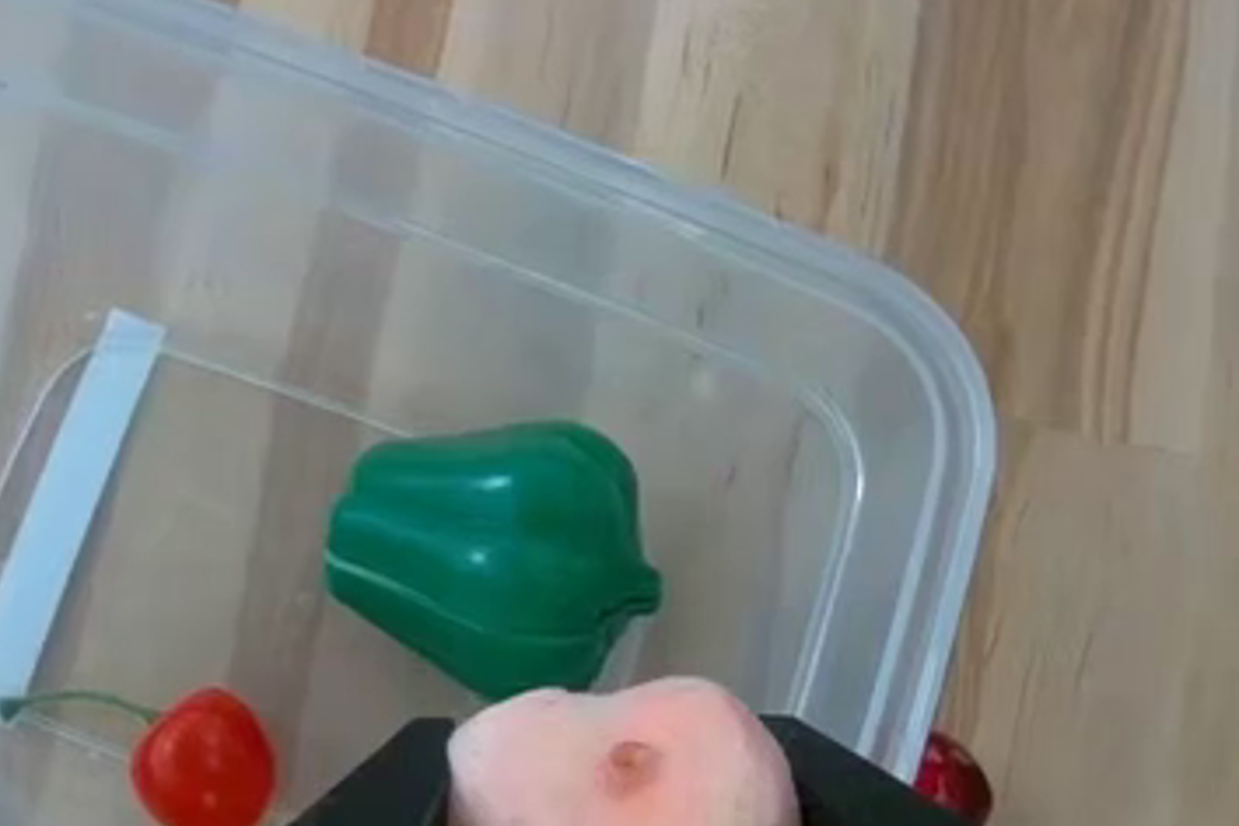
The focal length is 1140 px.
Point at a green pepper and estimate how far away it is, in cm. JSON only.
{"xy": [484, 540], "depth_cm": 18.4}
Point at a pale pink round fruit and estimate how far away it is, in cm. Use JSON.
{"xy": [624, 799], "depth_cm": 8.7}
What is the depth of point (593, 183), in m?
0.154
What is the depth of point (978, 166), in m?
0.248
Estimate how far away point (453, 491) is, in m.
0.187
